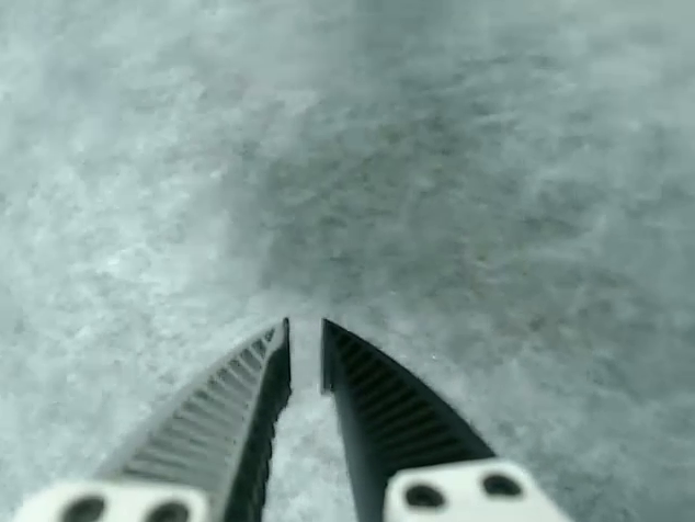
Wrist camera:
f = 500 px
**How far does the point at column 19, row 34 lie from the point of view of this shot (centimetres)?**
Its depth is about 11.9 centimetres.

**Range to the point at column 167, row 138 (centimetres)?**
Approximately 12.0 centimetres.

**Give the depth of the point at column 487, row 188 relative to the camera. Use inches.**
I'd estimate 4.5 inches.

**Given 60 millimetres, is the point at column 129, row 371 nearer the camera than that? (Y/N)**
N

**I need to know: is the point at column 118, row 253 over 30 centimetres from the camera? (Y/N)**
N

